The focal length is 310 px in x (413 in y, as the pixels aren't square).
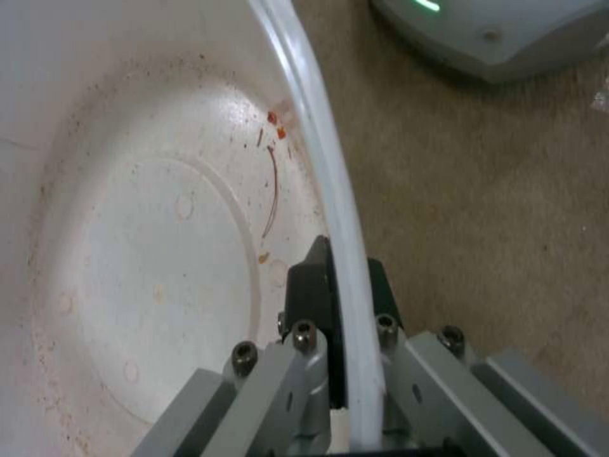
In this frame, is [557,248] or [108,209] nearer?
[108,209]

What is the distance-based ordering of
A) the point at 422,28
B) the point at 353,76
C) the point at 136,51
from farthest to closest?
1. the point at 353,76
2. the point at 422,28
3. the point at 136,51

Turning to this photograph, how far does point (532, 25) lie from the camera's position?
0.418m

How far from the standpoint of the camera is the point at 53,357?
0.604ft

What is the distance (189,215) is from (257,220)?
0.040 meters

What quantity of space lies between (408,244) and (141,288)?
0.595 metres

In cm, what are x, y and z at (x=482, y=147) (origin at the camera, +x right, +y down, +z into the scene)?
(35.1, -12.4, 61.5)

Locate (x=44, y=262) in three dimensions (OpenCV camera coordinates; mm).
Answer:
(-157, 14, 186)

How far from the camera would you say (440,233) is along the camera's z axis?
661 millimetres

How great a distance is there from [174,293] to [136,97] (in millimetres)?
87

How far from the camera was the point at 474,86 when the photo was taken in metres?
0.609

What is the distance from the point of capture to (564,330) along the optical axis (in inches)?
24.08

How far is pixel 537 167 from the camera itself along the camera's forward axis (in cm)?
58.5

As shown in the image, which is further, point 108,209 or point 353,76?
point 353,76

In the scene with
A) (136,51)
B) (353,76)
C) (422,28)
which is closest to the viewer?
(136,51)

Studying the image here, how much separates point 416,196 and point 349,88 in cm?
23.3

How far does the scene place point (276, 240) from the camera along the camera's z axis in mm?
170

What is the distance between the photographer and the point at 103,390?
0.598 ft

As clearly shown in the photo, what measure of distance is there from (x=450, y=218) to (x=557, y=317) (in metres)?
0.246

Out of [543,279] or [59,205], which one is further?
[543,279]

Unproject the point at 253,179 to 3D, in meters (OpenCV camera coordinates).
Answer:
(-0.028, -0.021, 0.171)

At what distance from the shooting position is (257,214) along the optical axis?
171 millimetres

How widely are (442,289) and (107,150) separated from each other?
65.1 cm
